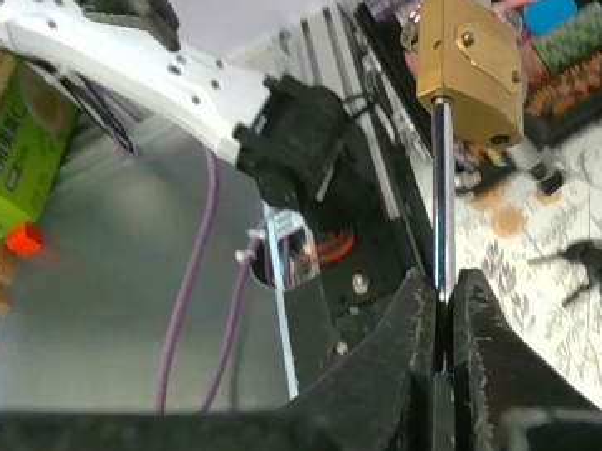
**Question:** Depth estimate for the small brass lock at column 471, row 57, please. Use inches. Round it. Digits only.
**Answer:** 6

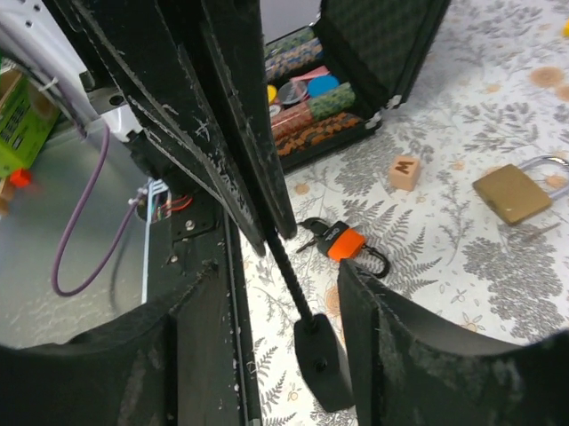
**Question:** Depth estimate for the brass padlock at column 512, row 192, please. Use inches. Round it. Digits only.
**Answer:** 17

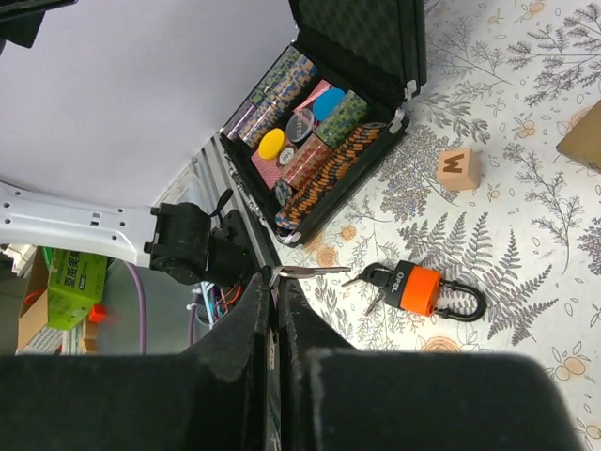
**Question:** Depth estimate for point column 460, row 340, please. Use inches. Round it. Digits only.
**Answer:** 14

